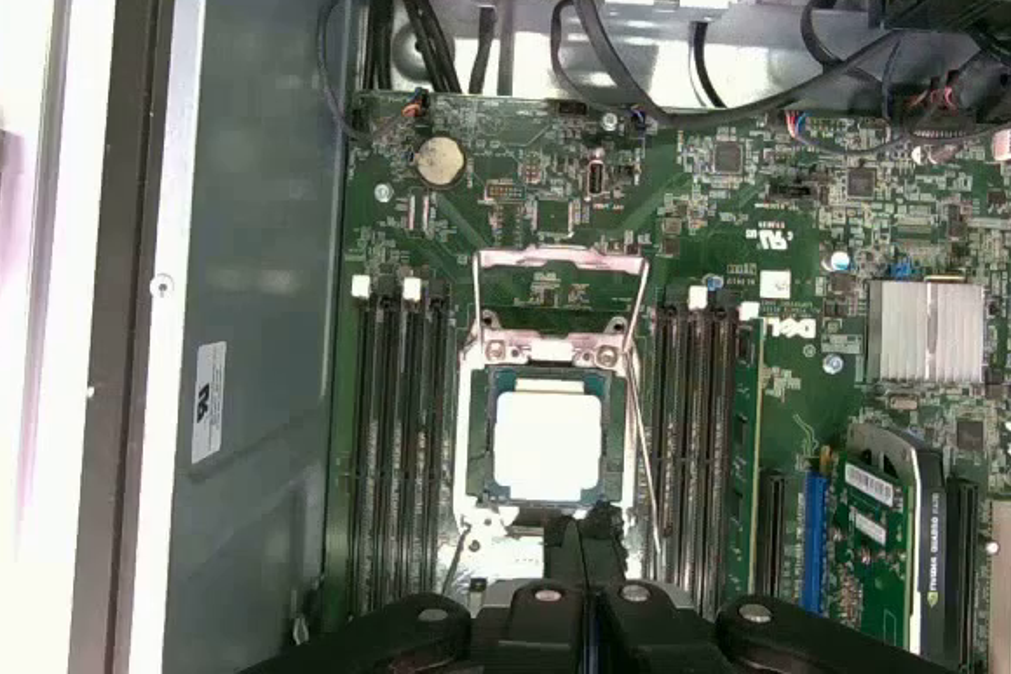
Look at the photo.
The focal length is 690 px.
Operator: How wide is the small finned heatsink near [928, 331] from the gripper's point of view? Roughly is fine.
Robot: 5 cm
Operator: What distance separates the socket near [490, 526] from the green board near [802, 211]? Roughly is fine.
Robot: 19 cm
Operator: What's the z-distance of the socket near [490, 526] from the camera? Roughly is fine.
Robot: 29 cm
